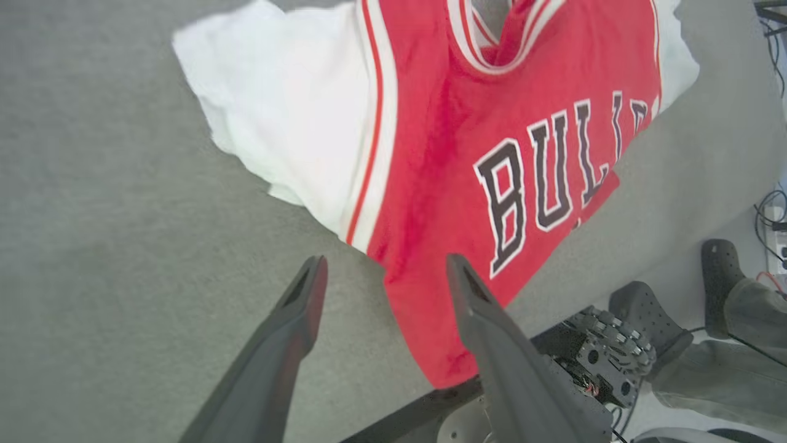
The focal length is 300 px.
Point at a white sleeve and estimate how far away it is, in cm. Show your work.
Position in the image: (272, 62)
Edges: (212, 134), (369, 101)
Size in pixels = √((369 − 212)² + (134 − 101)²) = 160 px
True size ≈ 9.1 cm
Distance = focal length × true size ÷ size in pixels = 300 × 9.1 ÷ 160 = 17.1 cm
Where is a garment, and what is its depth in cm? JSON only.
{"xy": [444, 140], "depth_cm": 19.3}
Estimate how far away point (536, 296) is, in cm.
22.9
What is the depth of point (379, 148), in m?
0.183
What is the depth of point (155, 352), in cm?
16.0
